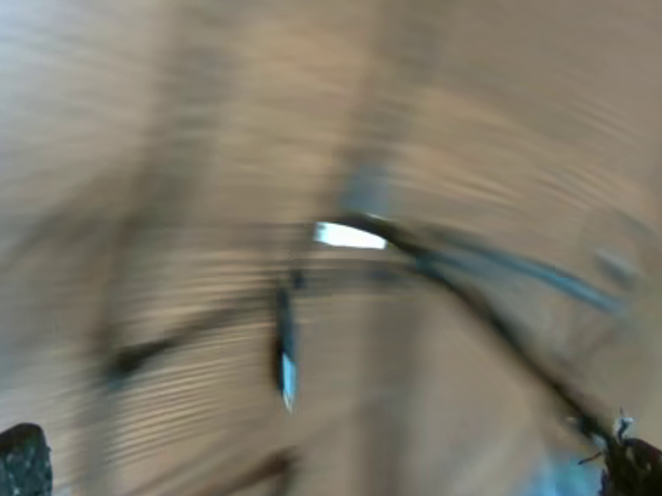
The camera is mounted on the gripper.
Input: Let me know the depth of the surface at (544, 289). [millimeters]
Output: 502 millimeters
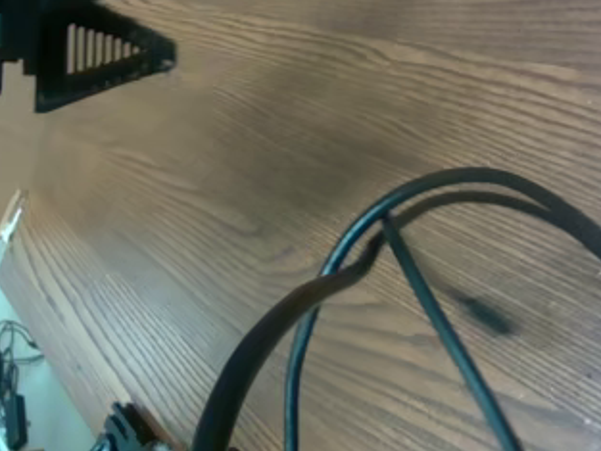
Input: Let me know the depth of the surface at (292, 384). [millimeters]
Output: 430 millimeters
